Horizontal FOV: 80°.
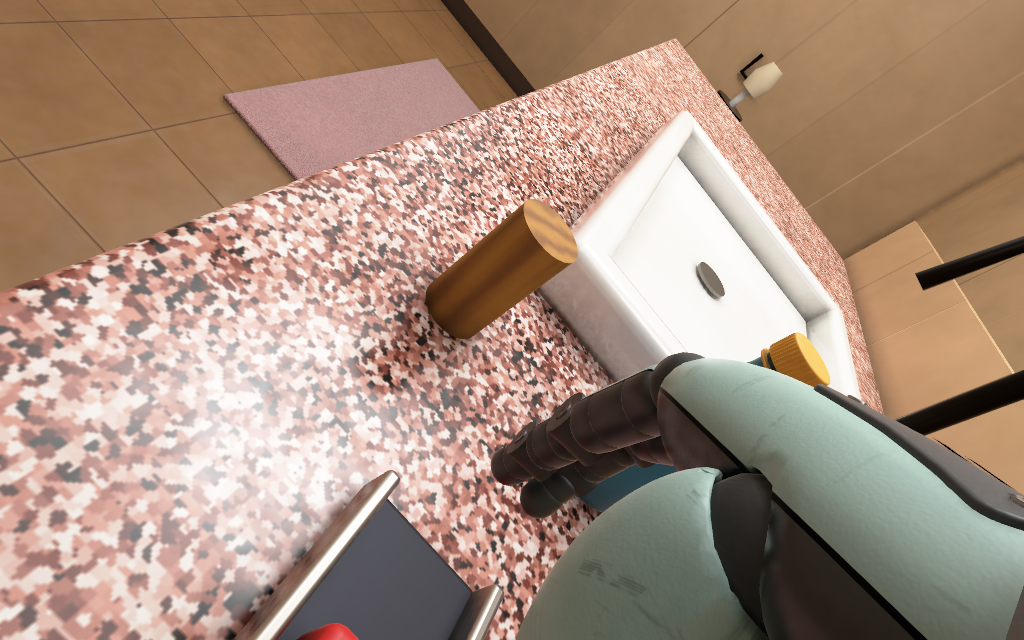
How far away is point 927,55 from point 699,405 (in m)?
2.967

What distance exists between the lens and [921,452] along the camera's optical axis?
66 mm

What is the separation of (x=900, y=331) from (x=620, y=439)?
1442 mm

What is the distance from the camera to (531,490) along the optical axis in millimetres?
178

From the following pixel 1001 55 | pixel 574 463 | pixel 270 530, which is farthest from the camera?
pixel 1001 55

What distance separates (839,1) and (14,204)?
2747 mm

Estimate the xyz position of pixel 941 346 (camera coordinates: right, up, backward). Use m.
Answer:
(0.836, -0.052, -1.188)

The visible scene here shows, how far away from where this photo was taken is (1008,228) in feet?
6.817

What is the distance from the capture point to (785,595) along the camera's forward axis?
62 millimetres

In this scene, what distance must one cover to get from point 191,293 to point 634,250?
1.576 feet

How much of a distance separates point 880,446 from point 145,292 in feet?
0.898

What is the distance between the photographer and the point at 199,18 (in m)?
1.676

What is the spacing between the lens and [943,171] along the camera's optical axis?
2521mm

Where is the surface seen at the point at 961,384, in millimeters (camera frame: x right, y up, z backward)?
(786, -113, -1067)

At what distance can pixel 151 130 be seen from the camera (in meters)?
1.375

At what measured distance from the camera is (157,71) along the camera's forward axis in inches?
58.06

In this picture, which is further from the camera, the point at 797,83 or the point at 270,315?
the point at 797,83

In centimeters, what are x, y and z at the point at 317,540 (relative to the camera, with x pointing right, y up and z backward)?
(-8.0, -9.1, -25.2)

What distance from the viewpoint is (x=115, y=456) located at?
0.219m

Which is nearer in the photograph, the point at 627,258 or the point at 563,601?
the point at 563,601

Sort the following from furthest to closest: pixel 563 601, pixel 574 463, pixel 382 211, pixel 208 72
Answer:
pixel 208 72
pixel 382 211
pixel 574 463
pixel 563 601

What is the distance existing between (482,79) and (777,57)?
1276mm
